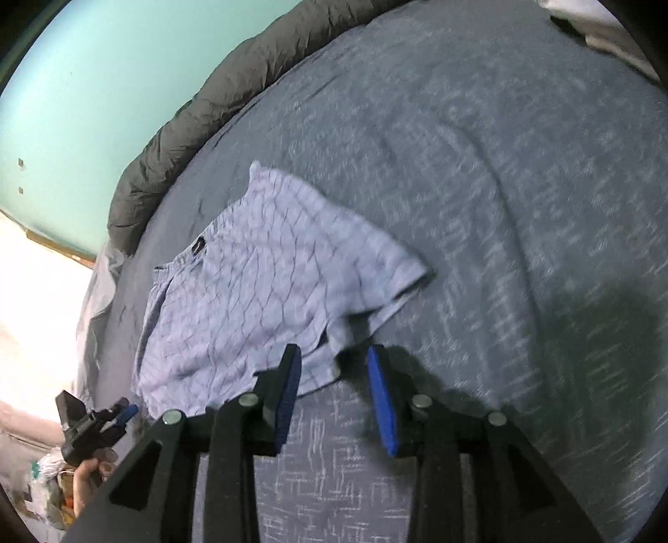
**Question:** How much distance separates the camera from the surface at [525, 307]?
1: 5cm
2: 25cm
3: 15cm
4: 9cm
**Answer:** 4: 9cm

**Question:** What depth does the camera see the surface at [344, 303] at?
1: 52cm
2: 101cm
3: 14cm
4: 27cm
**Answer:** 3: 14cm

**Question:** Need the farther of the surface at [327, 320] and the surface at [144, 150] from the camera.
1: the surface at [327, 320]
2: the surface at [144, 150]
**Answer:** 2: the surface at [144, 150]

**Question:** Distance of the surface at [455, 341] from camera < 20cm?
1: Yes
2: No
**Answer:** 1: Yes

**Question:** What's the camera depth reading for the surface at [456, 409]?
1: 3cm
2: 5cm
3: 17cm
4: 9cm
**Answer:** 4: 9cm

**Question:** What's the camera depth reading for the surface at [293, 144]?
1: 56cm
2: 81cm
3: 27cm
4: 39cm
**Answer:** 3: 27cm

